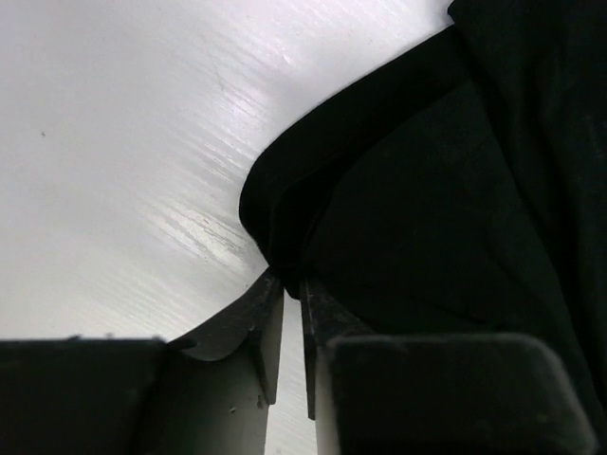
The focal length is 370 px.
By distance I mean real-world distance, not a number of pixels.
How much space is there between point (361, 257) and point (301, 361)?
0.061 m

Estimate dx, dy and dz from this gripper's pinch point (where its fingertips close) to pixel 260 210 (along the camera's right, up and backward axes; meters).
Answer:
(-0.013, 0.025, -0.003)

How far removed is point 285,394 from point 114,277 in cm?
9.8

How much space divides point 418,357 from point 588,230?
15.0 cm

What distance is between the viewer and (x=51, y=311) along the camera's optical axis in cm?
16.9

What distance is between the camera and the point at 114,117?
144mm

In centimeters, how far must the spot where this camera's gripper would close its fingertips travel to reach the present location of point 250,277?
2.4

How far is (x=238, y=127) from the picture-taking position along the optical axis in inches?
5.73

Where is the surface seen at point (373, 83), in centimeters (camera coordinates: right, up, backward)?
(2.5, 5.6, -13.9)

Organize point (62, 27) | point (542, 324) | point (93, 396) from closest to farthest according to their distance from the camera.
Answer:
point (93, 396) → point (62, 27) → point (542, 324)

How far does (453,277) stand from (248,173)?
9.6 centimetres

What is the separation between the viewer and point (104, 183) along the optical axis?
0.152m

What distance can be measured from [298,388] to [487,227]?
0.115m

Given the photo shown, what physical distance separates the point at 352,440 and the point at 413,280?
134 mm

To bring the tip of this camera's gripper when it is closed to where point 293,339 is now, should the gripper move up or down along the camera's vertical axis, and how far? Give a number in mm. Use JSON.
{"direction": "down", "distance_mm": 34}

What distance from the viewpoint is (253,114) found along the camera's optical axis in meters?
0.144

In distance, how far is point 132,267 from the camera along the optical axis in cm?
16.3

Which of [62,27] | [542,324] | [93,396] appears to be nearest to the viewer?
[93,396]

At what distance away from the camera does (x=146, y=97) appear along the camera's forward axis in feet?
0.467

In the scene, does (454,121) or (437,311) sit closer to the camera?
(454,121)

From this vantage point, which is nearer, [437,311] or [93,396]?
[93,396]

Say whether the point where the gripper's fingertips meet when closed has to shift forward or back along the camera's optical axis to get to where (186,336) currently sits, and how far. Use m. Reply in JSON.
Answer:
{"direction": "back", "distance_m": 0.068}

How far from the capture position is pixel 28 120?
145 millimetres

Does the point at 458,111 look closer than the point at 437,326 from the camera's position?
Yes

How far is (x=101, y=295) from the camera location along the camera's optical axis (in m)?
0.167

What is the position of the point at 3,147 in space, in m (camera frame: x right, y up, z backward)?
(-0.122, 0.034, -0.148)

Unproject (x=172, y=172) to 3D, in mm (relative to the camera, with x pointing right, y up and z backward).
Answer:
(-55, 25, -151)
